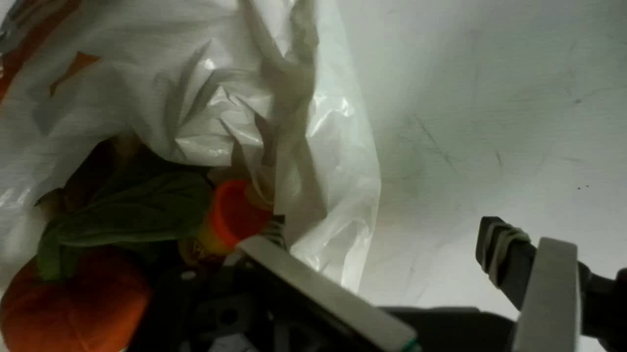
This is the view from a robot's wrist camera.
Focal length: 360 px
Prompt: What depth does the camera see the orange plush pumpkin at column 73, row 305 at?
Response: I'd estimate 199 millimetres.

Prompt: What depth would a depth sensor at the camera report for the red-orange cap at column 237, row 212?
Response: About 218 millimetres.

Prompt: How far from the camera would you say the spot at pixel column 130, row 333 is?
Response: The spot at pixel column 130, row 333 sits about 208 millimetres away.

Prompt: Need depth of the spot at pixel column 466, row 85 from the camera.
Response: 187 millimetres from the camera.

